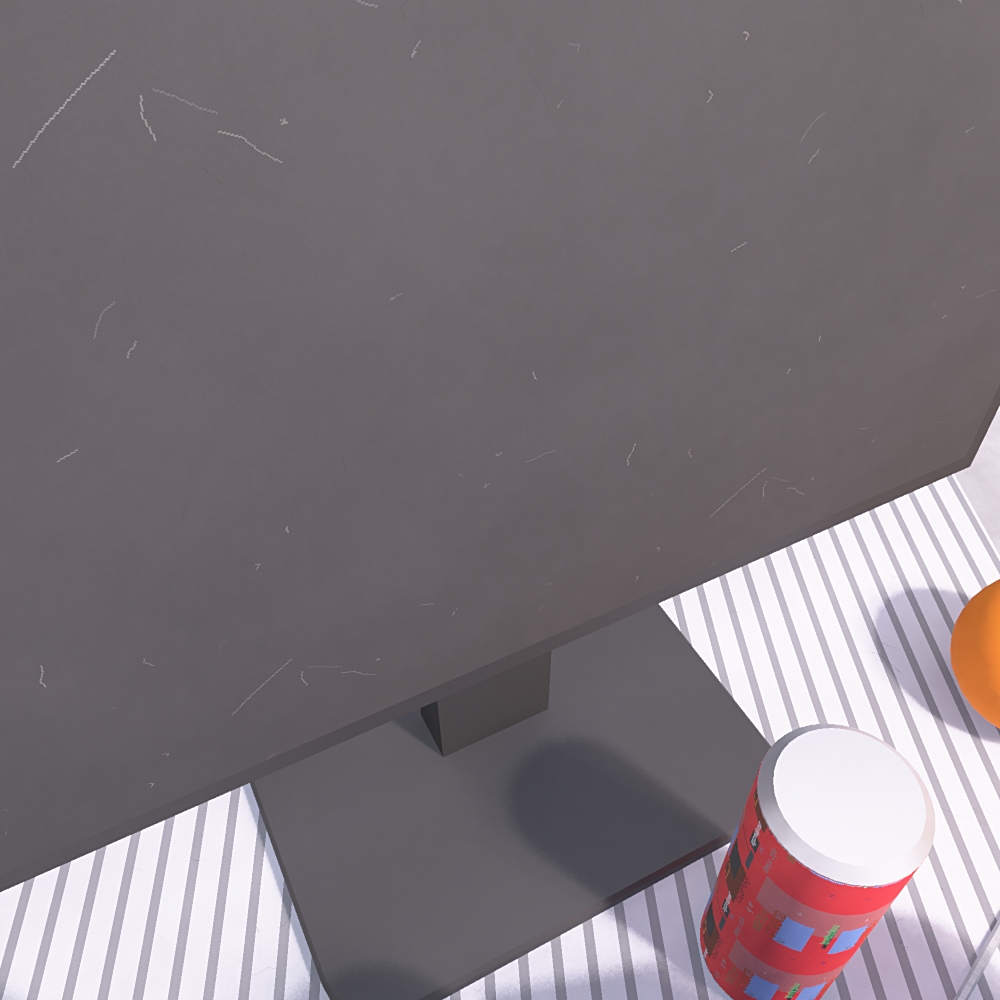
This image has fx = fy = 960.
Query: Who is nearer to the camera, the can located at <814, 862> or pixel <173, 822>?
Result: the can located at <814, 862>
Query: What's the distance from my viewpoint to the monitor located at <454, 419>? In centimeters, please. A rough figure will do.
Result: 28 cm
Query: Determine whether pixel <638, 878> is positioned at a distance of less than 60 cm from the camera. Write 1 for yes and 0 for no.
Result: 1
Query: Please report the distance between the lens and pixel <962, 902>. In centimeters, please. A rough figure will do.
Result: 40 cm
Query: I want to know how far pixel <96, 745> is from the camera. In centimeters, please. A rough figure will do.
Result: 30 cm
